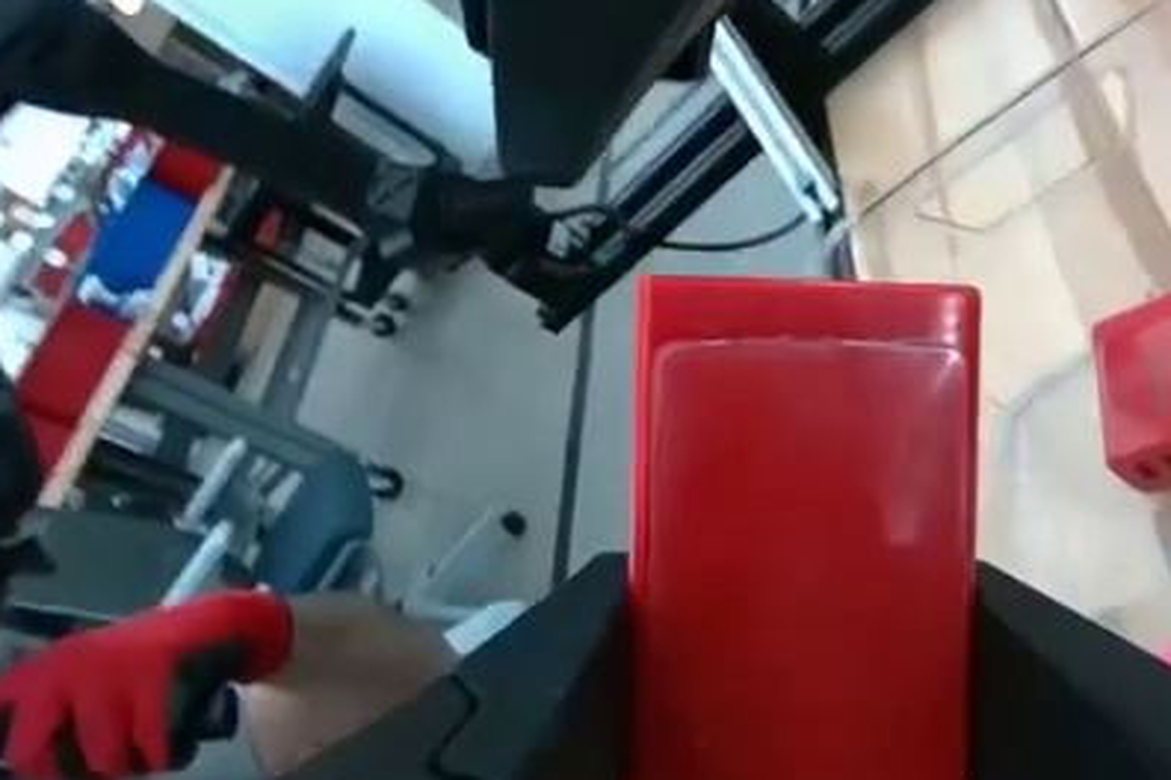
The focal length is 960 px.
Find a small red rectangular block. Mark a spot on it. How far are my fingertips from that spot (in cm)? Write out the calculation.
Where the fingertips would meet: pixel (794, 600), depth ≈ 10.9 cm
Small red rectangular block: pixel (802, 559), depth ≈ 9.4 cm
Forward = object depth - fingertip depth = 9.4 - 10.9 = -1.5 cm
Right of the fingertips ≈ -0.1 cm
Down from the fingertips ≈ -0.6 cm
Distance = √(forward² + right² + down²) = √((-1.5)² + (-0.1)² + (-0.6)²) = 1.6 cm
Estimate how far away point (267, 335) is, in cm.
407.2
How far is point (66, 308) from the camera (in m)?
3.08
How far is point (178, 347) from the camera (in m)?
3.79
